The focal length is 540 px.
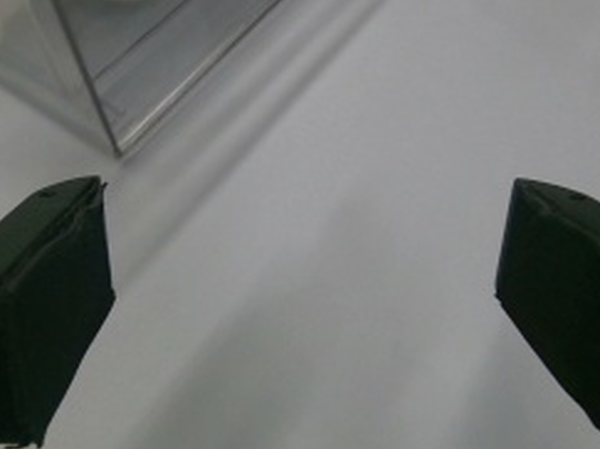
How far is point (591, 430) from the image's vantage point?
0.465 ft

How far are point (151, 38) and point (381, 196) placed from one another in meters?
0.103

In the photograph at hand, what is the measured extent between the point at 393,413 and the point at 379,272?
0.039 metres

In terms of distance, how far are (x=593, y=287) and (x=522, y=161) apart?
0.105 metres

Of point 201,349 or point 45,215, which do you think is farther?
point 201,349

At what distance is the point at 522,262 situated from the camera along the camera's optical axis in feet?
0.333

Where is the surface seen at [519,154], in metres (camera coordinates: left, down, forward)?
(-0.072, -0.023, 0.181)

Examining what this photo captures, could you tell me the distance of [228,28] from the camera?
0.200 m

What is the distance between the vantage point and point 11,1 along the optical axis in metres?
0.133

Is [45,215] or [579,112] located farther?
[579,112]

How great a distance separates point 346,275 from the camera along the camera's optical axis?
0.515 ft

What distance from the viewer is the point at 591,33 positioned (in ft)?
0.691

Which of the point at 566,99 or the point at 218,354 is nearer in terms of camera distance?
the point at 218,354

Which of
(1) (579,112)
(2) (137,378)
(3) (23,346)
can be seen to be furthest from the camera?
(1) (579,112)

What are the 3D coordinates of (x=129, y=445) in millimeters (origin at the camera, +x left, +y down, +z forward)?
(43, 55, 132)

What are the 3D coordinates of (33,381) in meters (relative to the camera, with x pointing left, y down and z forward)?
(0.038, 0.022, 0.074)

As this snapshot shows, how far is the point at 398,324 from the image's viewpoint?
0.151m

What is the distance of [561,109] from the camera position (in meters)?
0.191

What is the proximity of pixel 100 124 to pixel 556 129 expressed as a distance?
151 mm

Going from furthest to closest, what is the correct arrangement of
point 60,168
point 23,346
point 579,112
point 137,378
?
point 579,112
point 60,168
point 137,378
point 23,346

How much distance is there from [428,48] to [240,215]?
0.099m

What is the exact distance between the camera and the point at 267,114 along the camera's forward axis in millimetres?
182

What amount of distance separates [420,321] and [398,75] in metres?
0.091
